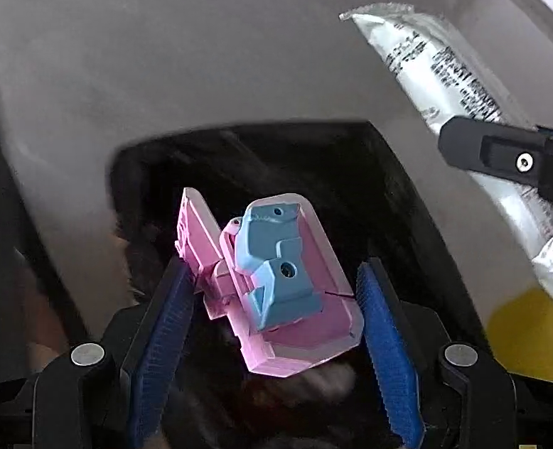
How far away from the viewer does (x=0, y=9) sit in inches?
30.35

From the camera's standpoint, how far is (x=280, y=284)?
0.11 meters

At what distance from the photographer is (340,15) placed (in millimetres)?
1049

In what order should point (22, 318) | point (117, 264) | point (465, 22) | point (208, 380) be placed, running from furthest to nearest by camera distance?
1. point (465, 22)
2. point (117, 264)
3. point (208, 380)
4. point (22, 318)

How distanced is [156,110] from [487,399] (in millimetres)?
770

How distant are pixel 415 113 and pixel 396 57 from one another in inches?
32.88

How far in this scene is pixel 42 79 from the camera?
72.0 cm

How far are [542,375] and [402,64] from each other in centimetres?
44.4

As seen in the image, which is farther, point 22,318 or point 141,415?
point 22,318

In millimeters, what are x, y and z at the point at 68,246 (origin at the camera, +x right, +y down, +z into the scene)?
(-307, 38, 600)

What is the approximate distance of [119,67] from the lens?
77.8cm

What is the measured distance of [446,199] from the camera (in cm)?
83.0

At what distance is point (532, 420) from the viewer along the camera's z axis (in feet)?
0.22

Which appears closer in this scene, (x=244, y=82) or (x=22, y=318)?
(x=22, y=318)

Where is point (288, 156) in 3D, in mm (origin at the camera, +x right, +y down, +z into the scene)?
(15, -79, 511)

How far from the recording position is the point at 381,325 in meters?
0.10

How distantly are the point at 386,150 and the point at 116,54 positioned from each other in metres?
0.58

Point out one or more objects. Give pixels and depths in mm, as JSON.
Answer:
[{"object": "open bin", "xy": [389, 175], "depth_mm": 530}]
